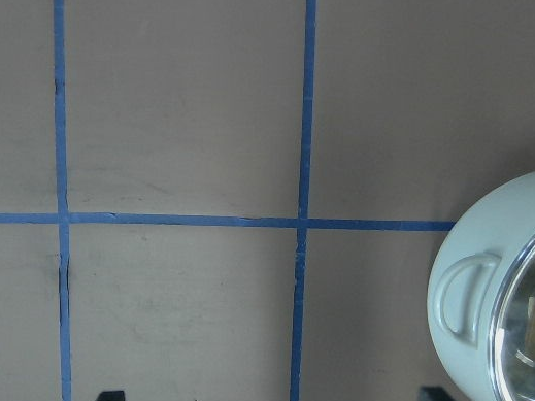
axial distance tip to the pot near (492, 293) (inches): 7.2
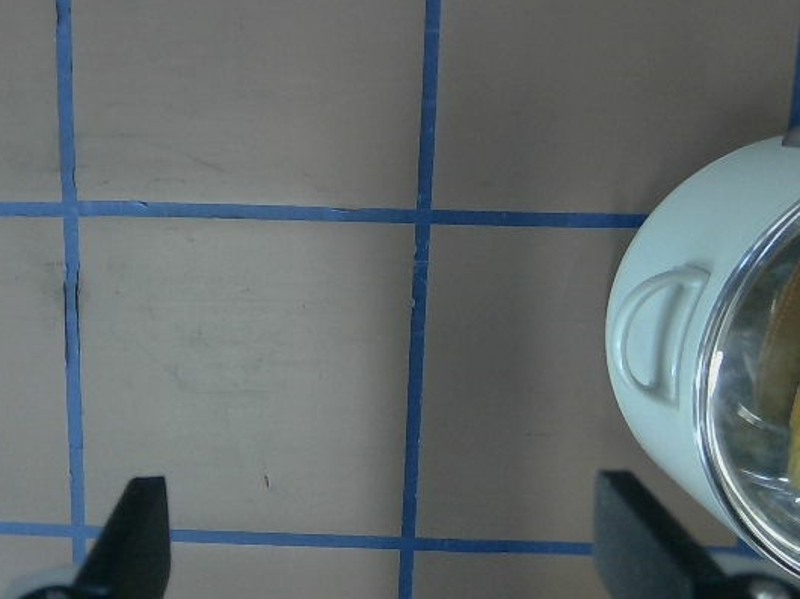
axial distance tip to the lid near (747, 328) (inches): 7.3
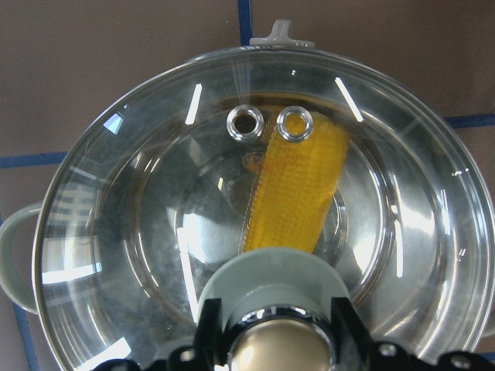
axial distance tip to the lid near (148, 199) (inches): 3.3
